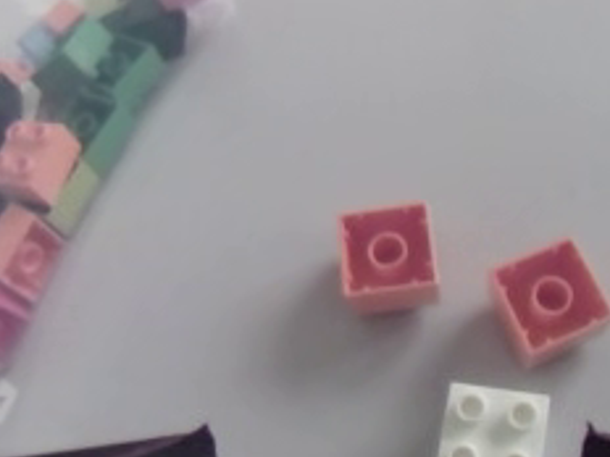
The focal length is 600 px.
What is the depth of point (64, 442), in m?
0.211
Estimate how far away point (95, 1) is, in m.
0.200
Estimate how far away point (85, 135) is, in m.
0.231
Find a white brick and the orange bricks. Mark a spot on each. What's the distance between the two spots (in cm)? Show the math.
White brick: at (495, 434), depth ≈ 17.5 cm
Orange bricks: at (387, 258), depth ≈ 20.7 cm
Difference across the image ≈ 6.4 cm
Depth difference = 20.7 − 17.5 = 3.2 cm
Distance = √(difference across the image² + depth difference²) = √(6.4² + 3.2²) = 7.2 cm
